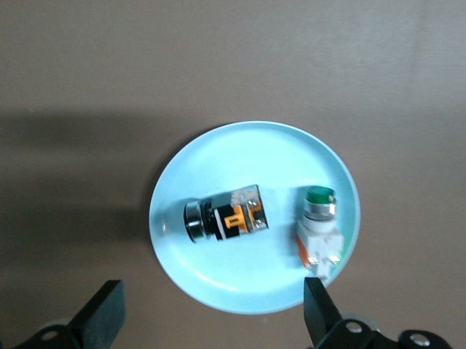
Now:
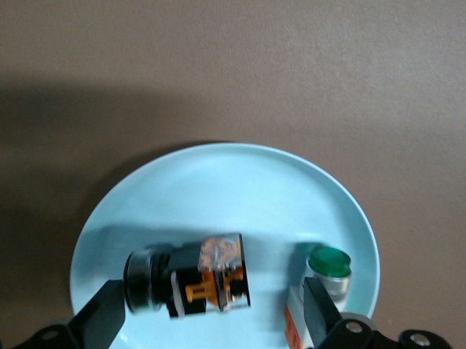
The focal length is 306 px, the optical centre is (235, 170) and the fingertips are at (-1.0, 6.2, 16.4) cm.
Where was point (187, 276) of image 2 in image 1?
[224, 210]
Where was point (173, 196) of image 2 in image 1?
[207, 164]
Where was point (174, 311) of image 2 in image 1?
[220, 235]
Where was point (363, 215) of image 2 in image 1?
[340, 162]
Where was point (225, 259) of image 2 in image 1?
[248, 199]
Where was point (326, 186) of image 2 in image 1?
[312, 144]
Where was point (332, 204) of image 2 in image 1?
[318, 157]
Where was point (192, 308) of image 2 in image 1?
[231, 233]
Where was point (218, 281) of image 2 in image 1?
[245, 212]
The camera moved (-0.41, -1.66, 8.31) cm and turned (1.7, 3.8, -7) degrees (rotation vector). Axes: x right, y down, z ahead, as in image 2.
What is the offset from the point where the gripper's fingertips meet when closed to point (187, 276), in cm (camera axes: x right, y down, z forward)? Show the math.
Match in image 1: (224, 210)
Lens distortion: small
Without the rotation = (224, 210) rotated by (-1.7, -3.8, 7) degrees = (198, 217)
Disparity in y = 217 - 276 = -59 px
Pixels from centre = 217 - 170 = 47 px
Depth = (focal length · move down - pixels from centre · move ahead) / disparity = (306 · (-1.66) - 47 · 8.31) / (-59) = (-507.96 - 390.57) / (-59) = -898.53 / (-59) = 15.2 cm
Right of the camera = (x - centre x) · depth / focal length = (187 - 235) · 15.2 / 306 = -2.4 cm
Down from the camera = (y - centre y) · depth / focal length = (276 - 170) · 15.2 / 306 = 5.3 cm
Offset = (right, down, depth) - fingertips = (-2.4, 5.3, 15.2) - (-1.0, 6.2, 16.4) = (-1.4, -0.9, -1.2) cm
If I closed now, would that point be between the fingertips? maybe
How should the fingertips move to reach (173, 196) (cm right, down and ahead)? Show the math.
Match in image 1: (207, 164)
Lens distortion: small
Without the rotation = (207, 164) rotated by (-1.7, -3.8, 7) degrees = (187, 168)
Disparity in y = 168 - 196 = -28 px
Pixels from centre = 168 - 170 = -2 px
Depth = (focal length · move down - pixels from centre · move ahead) / disparity = (306 · (-1.66) - (-2) · 8.31) / (-28) = (-507.96 - (-16.62)) / (-28) = -491.34 / (-28) = 17.5 cm
Right of the camera = (x - centre x) · depth / focal length = (173 - 235) · 17.5 / 306 = -3.5 cm
Down from the camera = (y - centre y) · depth / focal length = (196 - 170) · 17.5 / 306 = 1.5 cm
Offset = (right, down, depth) - fingertips = (-3.5, 1.5, 17.5) - (-1.0, 6.2, 16.4) = (-2.5, -4.7, 1.1) cm
If I closed now, would that point be between the fingertips? no
